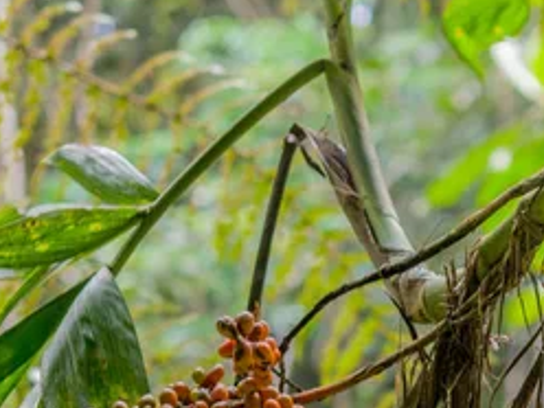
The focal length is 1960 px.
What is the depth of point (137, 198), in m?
1.181
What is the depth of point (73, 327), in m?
1.112
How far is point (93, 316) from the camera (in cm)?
112.0
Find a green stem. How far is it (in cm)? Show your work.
Pixel: (216, 156)
Edge pixels: (112, 262), (327, 60)
Apparent size = sqrt((327 - 112)^2 + (262 - 60)^2) = 295 px
True size: about 17.9 cm
Depth = focal length * true size / apparent size = 1960 * 17.9 / 295 = 118.9 cm
